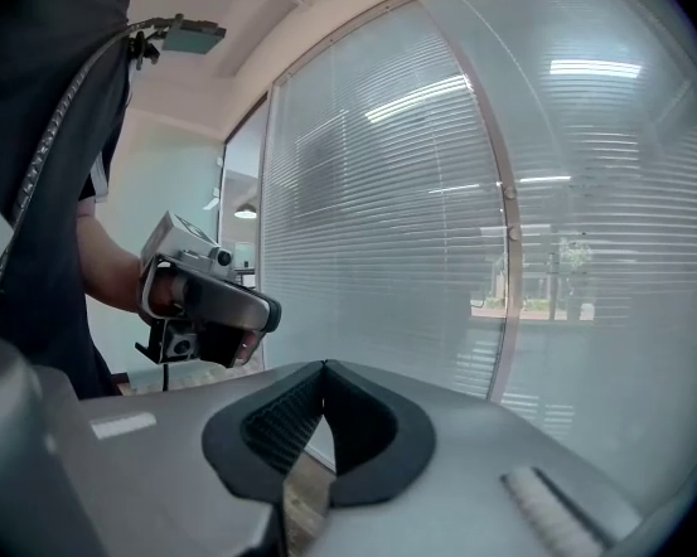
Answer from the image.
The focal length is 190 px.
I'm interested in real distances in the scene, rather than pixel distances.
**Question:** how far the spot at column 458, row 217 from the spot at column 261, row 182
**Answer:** About 1069 mm.

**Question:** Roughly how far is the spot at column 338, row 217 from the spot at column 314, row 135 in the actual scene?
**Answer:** About 472 mm.

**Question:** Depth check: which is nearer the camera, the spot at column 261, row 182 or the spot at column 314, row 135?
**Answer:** The spot at column 314, row 135.

